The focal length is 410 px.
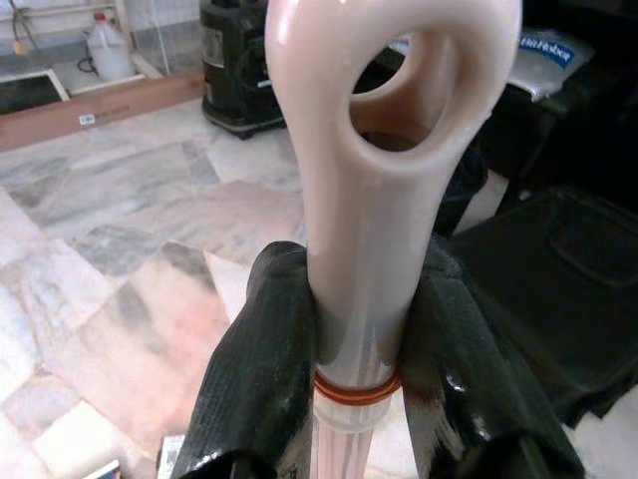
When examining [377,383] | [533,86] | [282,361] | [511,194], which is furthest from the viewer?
[511,194]

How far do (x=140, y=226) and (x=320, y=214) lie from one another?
4.009 ft

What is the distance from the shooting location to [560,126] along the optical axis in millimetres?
850

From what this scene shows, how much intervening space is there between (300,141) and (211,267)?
41.67 inches

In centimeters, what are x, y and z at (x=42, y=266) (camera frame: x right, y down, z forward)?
(-73.5, 7.5, 104.5)

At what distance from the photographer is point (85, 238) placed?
112.1 cm

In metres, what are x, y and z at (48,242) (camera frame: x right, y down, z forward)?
(-0.759, 0.014, 1.103)

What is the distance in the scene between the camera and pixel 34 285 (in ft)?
3.298

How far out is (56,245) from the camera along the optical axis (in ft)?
3.595

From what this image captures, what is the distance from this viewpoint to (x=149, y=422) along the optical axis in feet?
2.615

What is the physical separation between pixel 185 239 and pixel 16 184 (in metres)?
0.614

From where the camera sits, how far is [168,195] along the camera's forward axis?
1.260 meters

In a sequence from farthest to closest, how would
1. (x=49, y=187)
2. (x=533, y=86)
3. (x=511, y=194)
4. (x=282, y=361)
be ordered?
(x=49, y=187), (x=511, y=194), (x=533, y=86), (x=282, y=361)

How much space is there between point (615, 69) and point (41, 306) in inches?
56.18

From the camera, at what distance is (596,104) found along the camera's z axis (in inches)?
34.11

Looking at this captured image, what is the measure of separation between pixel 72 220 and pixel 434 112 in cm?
133.6

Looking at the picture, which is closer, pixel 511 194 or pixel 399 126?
pixel 399 126

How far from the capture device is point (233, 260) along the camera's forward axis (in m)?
1.093

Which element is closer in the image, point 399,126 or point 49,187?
point 399,126

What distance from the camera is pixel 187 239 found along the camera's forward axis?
3.736 feet

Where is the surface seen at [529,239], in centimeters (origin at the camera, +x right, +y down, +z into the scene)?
(44.3, 0.2, 87.6)

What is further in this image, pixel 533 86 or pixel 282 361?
pixel 533 86

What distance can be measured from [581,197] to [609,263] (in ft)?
0.699
